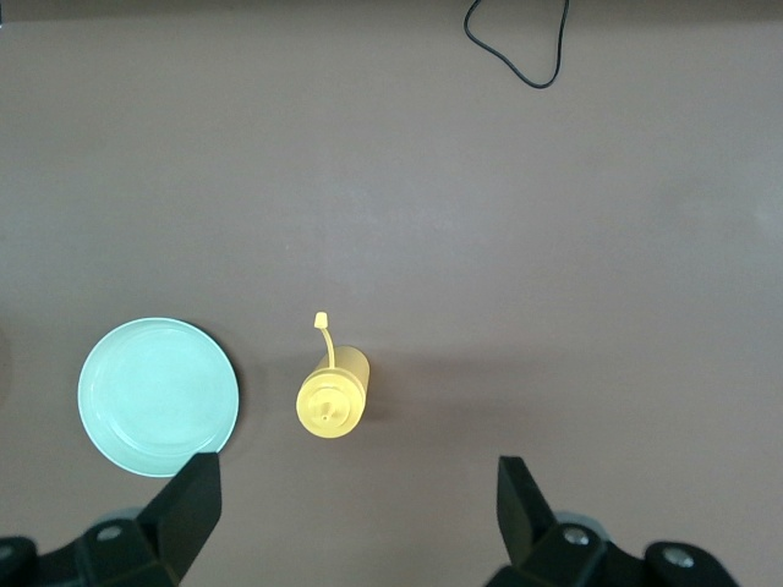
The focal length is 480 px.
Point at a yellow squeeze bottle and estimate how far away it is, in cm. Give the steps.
Pixel: (333, 396)
Edges: (312, 372), (365, 384)
Size in pixels = sqrt((365 - 312)**2 + (384 - 372)**2) = 54 px
True size ~ 5.2 cm
Depth = focal length * true size / size in pixels = 480 * 5.2 / 54 = 46.2 cm
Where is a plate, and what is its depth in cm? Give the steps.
Pixel: (159, 390)
Edges: (86, 432), (226, 357)
Size in pixels = sqrt((226 - 86)**2 + (432 - 357)**2) = 159 px
True size ~ 19.5 cm
Depth = focal length * true size / size in pixels = 480 * 19.5 / 159 = 58.9 cm
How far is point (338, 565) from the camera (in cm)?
60.9
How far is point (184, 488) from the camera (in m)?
0.13
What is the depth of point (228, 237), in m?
0.59
